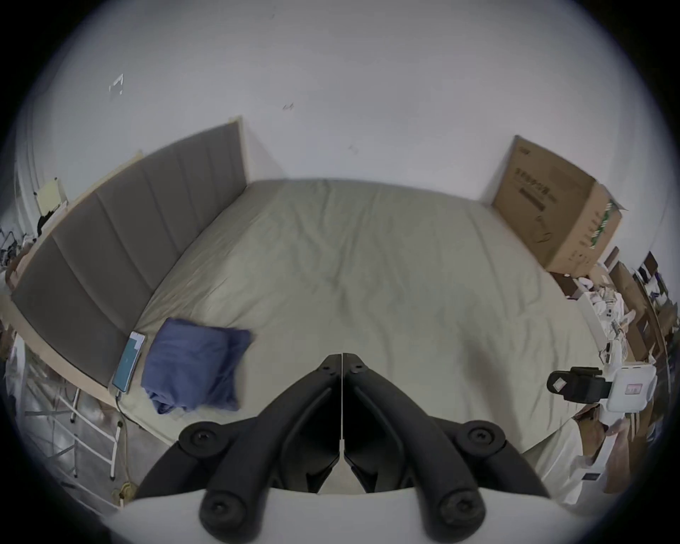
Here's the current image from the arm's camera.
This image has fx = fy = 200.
Distance of the spot at pixel (231, 241) from the lens? Round it. Tell me briefly.
Roughly 60cm.
What depth would a depth sensor at the camera report for the spot at pixel (270, 312)? Round it. Tell me briefly.
Roughly 43cm from the viewpoint.
how far apart the spot at pixel (328, 305) and the spot at pixel (270, 312)
Round it. Tell me briefly.
It's about 13cm.
Using depth, how far is the spot at pixel (304, 394) from the spot at pixel (237, 390)? Round it. Tell me briefly.
Looks like 34cm.
For this image, determine the depth of the spot at pixel (237, 390). Round it. Tell me briefly.
Approximately 30cm.
Estimate the distance from the camera to the spot at pixel (510, 301). Round it. Tell me briefly.
Roughly 47cm from the viewpoint.
